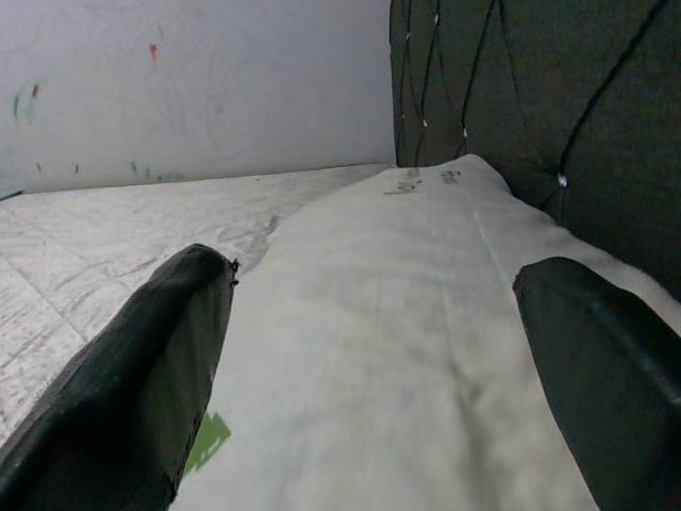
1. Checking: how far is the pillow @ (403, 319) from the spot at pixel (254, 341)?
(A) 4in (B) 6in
(A)
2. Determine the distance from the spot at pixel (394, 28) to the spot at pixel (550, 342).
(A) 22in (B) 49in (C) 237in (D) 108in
(B)
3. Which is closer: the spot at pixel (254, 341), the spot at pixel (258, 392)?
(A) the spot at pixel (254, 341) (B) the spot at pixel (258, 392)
(B)
